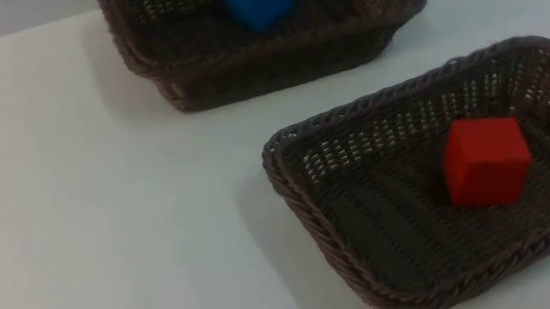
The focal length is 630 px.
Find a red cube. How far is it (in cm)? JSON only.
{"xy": [487, 158], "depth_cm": 46.9}
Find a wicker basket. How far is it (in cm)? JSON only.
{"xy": [178, 35], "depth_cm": 65.8}
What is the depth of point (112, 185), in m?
0.544
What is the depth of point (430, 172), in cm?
53.1
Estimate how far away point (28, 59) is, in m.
0.663
